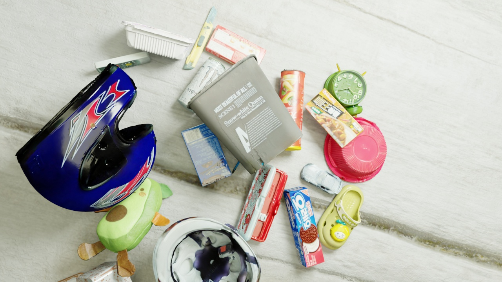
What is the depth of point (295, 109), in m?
0.945
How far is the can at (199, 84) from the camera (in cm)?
95.3
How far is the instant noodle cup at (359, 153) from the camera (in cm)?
101.2
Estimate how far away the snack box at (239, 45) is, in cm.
99.1
